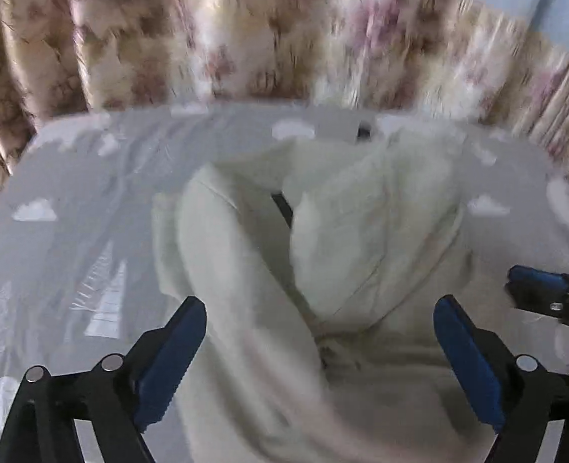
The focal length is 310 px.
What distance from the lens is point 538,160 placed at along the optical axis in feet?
1.579

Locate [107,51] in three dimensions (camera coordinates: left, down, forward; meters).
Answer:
(0.289, -0.274, 0.369)

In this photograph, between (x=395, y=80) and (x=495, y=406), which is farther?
(x=395, y=80)

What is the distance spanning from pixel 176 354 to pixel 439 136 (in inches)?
20.44

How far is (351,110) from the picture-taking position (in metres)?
0.481

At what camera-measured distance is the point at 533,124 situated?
0.543m

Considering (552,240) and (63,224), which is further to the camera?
(552,240)

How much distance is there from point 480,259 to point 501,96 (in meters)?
0.551

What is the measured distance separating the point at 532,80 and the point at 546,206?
13.05 inches

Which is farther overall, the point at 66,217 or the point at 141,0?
the point at 141,0

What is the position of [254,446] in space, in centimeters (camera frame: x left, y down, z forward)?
(2.6, 15.4, 18.3)

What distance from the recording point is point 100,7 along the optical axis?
0.304 meters

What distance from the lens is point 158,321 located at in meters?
0.237

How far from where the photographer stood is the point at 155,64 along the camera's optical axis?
0.465m

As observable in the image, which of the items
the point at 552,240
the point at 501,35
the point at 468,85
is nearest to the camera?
the point at 552,240

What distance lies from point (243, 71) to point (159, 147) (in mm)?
180

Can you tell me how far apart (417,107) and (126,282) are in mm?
635

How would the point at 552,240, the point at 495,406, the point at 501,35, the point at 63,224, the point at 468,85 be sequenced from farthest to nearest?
the point at 468,85, the point at 501,35, the point at 552,240, the point at 63,224, the point at 495,406

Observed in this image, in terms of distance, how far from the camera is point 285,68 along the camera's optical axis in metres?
0.514

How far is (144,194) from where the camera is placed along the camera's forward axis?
321 mm

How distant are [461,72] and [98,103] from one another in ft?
2.237

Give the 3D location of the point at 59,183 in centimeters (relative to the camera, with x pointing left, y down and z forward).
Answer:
(29.4, -5.6, 31.9)

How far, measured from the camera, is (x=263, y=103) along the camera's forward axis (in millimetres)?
462
